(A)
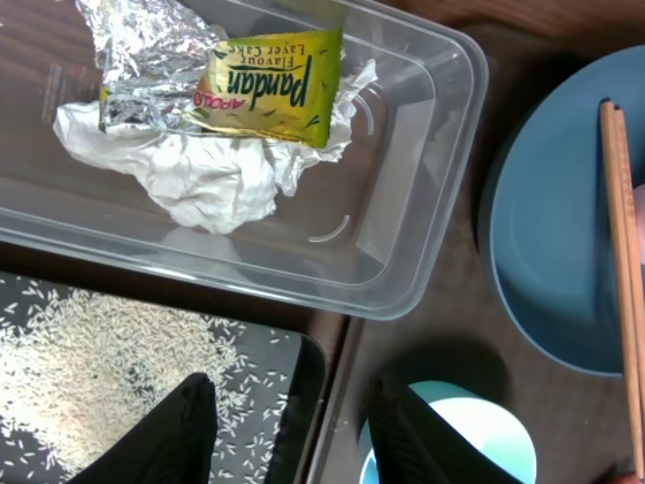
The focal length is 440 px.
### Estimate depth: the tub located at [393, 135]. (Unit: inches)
11.0

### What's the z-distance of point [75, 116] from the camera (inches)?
9.2

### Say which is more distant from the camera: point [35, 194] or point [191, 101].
point [35, 194]

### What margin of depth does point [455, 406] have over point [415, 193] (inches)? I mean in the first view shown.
2.0

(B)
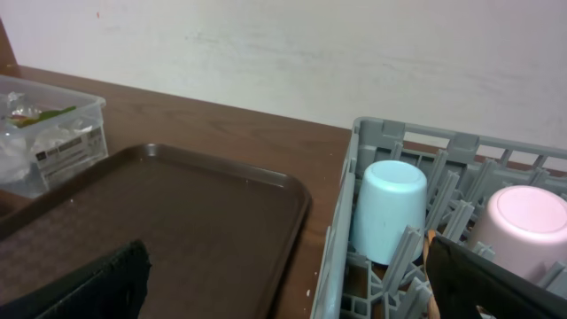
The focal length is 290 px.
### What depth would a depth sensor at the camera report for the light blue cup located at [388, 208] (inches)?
10.2

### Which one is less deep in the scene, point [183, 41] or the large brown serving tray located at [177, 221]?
large brown serving tray located at [177, 221]

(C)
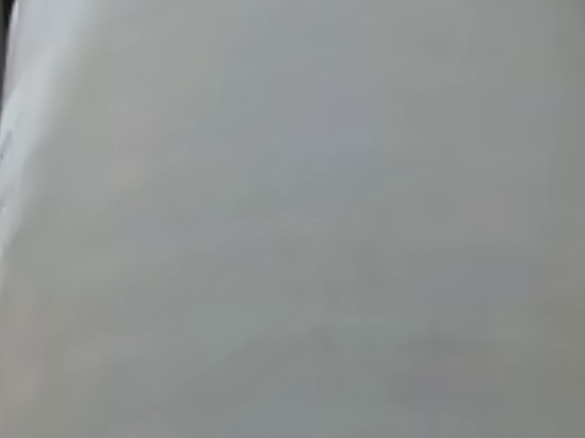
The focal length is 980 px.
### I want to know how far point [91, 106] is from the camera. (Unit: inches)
3.2

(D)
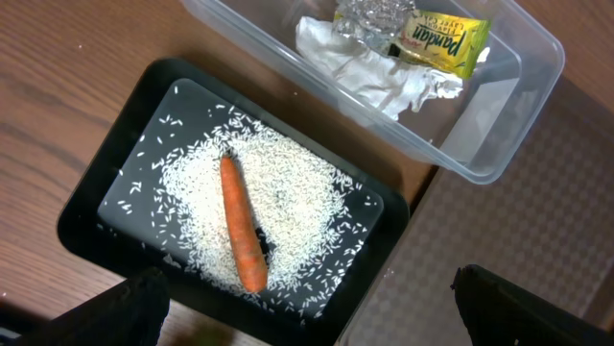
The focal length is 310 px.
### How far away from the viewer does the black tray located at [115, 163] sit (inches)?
11.3

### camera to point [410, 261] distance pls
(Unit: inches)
13.7

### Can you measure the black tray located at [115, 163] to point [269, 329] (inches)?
8.6

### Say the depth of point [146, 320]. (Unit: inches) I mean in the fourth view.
3.3

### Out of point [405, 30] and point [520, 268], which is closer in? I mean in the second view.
point [520, 268]

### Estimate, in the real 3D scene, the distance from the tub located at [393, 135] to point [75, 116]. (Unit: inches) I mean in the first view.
7.4

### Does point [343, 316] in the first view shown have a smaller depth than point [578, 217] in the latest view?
yes

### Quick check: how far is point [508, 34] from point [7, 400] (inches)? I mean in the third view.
2.0

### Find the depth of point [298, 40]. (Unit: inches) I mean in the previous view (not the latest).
3.1

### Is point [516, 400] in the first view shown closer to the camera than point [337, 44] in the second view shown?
yes

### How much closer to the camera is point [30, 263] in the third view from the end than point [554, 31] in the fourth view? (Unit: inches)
3.1

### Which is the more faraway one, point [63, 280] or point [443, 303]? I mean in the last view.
point [443, 303]

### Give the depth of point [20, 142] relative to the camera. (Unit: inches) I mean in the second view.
12.0

